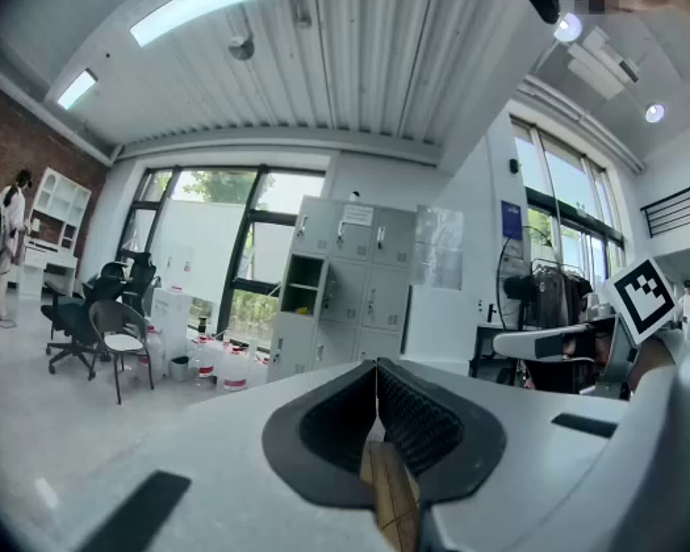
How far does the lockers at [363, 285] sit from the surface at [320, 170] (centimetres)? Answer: I'd say 169.2 centimetres.
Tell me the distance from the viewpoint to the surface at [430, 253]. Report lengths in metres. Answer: Maybe 1.423 metres.
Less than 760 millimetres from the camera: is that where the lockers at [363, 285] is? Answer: nope
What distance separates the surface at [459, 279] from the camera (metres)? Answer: 1.393 metres, roughly.
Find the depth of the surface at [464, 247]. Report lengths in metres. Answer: I'd say 1.776 metres.
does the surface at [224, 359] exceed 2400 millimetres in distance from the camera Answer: nope
